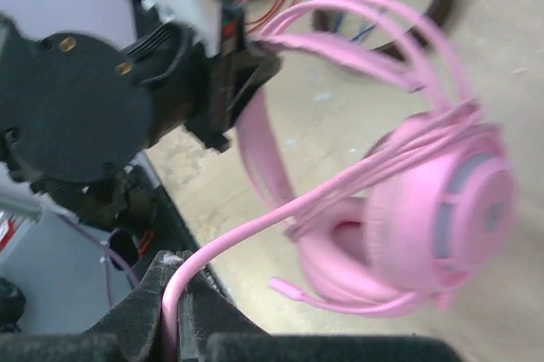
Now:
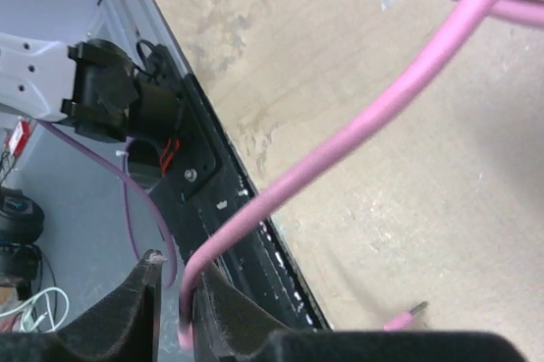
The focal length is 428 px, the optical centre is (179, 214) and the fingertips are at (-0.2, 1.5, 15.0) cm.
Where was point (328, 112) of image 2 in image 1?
[259, 210]
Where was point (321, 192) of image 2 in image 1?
[253, 281]
